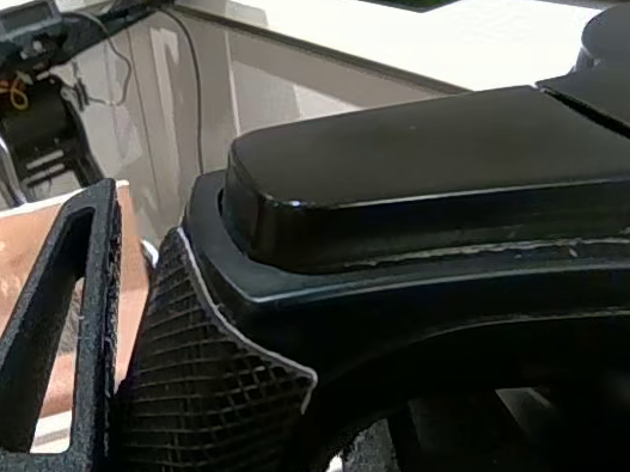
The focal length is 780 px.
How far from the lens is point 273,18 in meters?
1.482

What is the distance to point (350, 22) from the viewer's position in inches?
52.33

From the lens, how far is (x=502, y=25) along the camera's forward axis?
1.192m

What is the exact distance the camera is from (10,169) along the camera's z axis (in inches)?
51.12

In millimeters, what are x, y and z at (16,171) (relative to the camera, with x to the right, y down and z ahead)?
(-524, -115, 1296)

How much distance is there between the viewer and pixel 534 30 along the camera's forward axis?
3.780ft

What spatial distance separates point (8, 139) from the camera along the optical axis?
1271mm

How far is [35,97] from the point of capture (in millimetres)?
1319

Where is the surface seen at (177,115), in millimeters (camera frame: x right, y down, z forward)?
(-352, -307, 1953)

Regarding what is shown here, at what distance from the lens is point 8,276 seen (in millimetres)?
423

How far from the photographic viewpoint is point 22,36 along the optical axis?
115.9 cm
